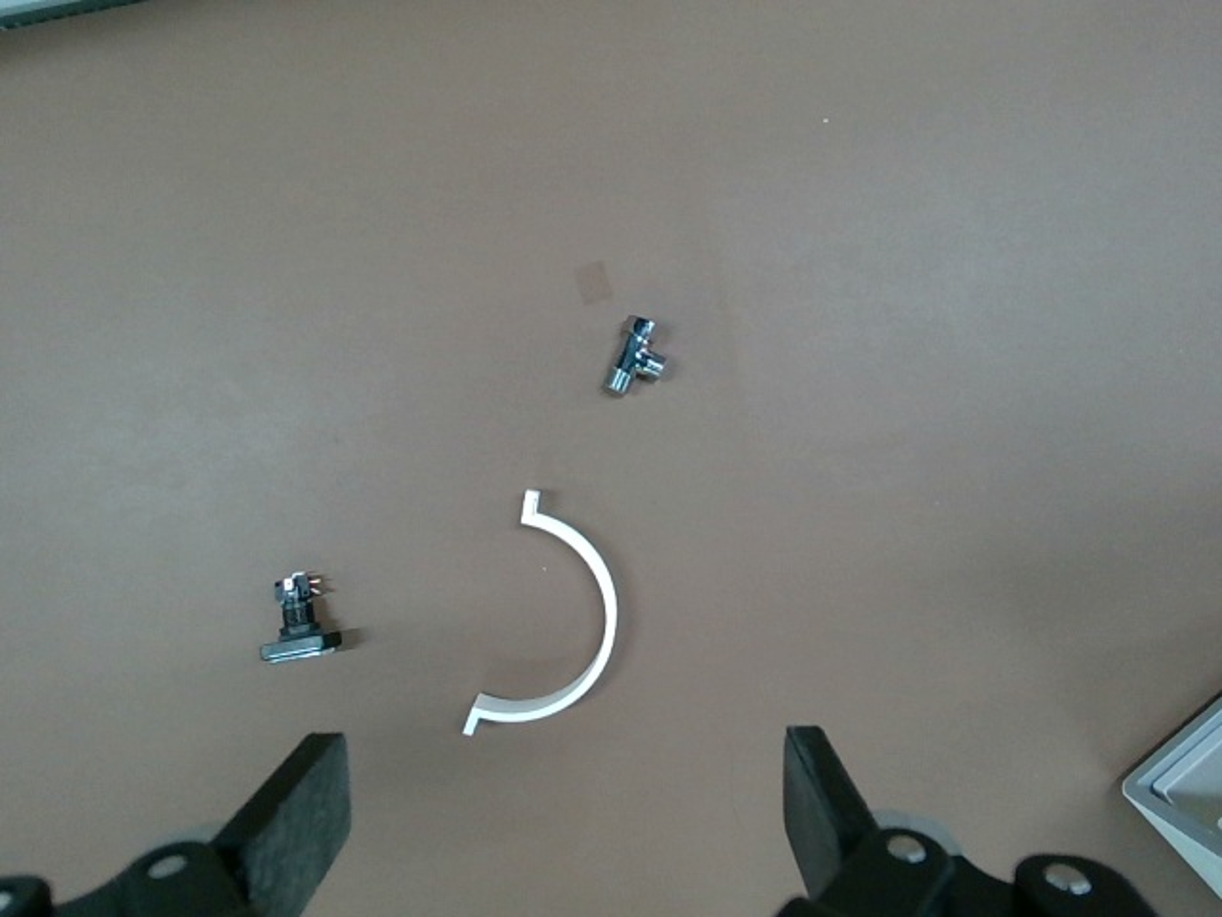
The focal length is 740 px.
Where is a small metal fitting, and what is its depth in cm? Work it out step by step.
Pixel: (638, 362)
Edges: (629, 388), (654, 322)
Size in the image = sqrt((654 - 629)^2 + (388 - 322)^2) = 71 px
True size ≈ 5.3 cm
Depth = focal length * true size / size in the image = 740 * 5.3 / 71 = 55.2 cm
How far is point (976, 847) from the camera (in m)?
0.568
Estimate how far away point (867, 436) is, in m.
0.560
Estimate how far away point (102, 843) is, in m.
0.582
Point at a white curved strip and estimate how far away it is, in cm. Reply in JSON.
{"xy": [489, 707], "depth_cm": 56.0}
